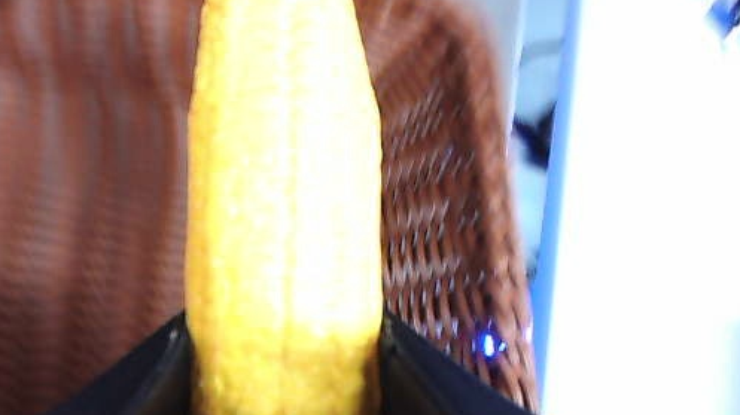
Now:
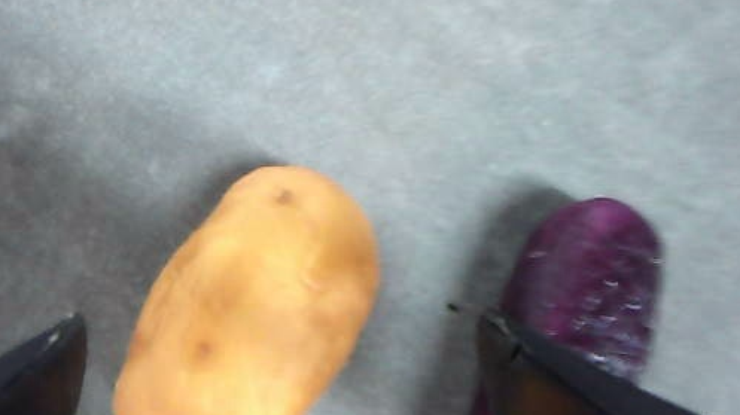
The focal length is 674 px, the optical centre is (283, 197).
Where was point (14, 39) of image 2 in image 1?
out of view
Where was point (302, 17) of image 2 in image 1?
out of view
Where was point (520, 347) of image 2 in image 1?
on the gripper
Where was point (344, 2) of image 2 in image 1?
out of view
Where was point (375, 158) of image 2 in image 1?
out of view
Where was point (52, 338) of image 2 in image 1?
on the gripper
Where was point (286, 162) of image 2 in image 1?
out of view
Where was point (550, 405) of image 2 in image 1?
on the gripper
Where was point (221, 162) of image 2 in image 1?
out of view
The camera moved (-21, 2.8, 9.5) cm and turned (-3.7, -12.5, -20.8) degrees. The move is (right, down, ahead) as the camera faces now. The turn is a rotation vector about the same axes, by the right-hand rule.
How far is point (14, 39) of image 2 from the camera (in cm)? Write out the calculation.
Same point in image 1: out of view, so can't triangulate
Depth ≈ 25.9 cm
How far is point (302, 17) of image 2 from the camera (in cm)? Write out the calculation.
Same point in image 1: out of view, so can't triangulate
Depth ≈ 25.7 cm
